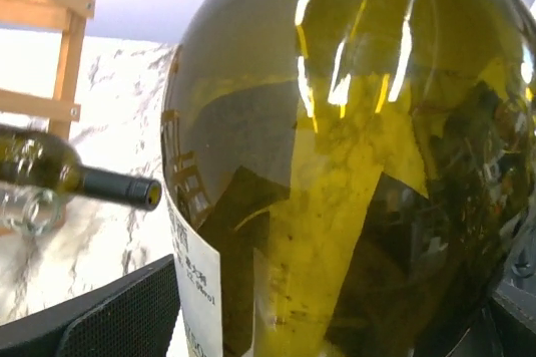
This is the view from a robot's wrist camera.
What is the Euclidean distance from the gripper fingertips to the wine rack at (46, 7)? No need to be exact. Don't use digits. -> Four hundred six millimetres.
